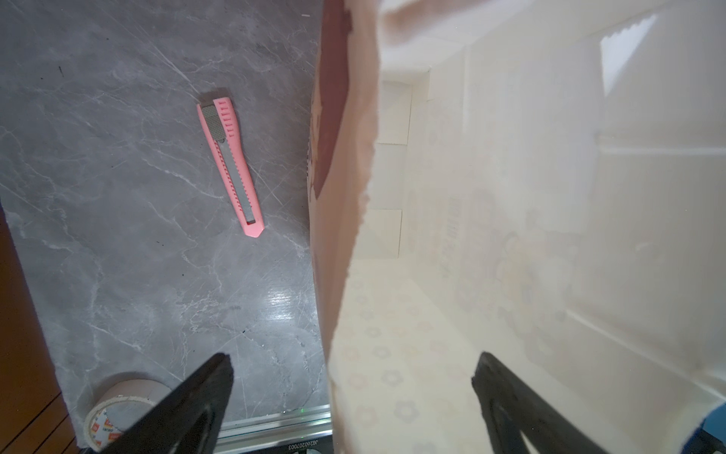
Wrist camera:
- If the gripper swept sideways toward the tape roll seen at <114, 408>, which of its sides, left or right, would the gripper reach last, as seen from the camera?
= left
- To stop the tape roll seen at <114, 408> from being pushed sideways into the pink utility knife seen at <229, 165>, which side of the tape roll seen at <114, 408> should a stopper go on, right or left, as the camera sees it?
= right
